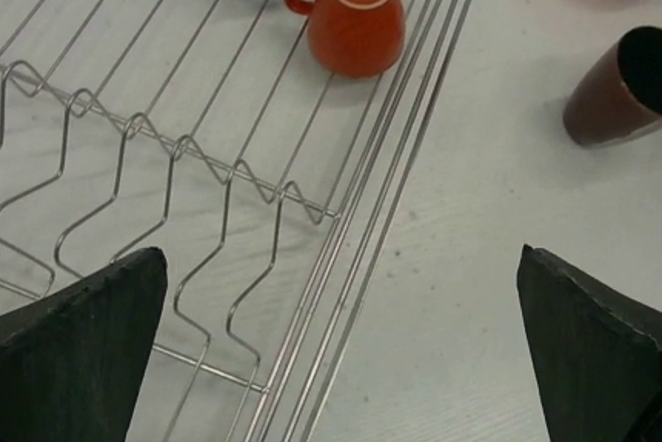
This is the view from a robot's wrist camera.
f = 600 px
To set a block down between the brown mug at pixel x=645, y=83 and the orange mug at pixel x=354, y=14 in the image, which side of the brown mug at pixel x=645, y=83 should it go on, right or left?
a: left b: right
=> a: left
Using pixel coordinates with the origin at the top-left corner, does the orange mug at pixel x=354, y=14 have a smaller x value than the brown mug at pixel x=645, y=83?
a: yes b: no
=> a: yes
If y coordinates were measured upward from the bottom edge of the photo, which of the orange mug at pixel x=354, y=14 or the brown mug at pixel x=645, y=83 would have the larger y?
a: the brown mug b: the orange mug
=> b: the orange mug
